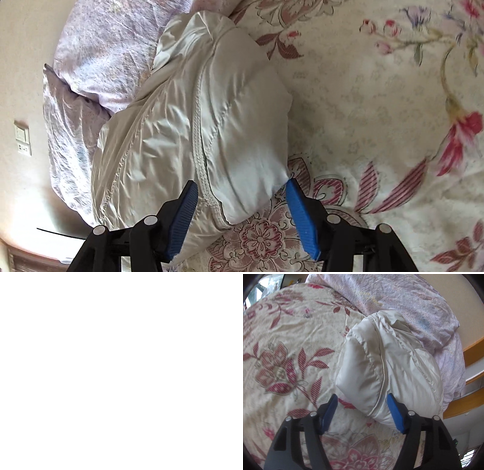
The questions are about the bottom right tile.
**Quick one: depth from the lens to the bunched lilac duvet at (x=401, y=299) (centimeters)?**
22 centimeters.

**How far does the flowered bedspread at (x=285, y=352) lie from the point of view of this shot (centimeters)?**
The camera is 10 centimeters from the flowered bedspread at (x=285, y=352).

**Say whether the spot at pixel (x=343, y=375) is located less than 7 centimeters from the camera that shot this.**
No

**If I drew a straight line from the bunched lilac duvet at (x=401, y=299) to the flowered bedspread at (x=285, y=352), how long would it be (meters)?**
Around 0.34 meters, point to point.

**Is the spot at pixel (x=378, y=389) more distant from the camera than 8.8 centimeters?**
Yes

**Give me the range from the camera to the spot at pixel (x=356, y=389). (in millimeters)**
Approximately 107 millimeters.

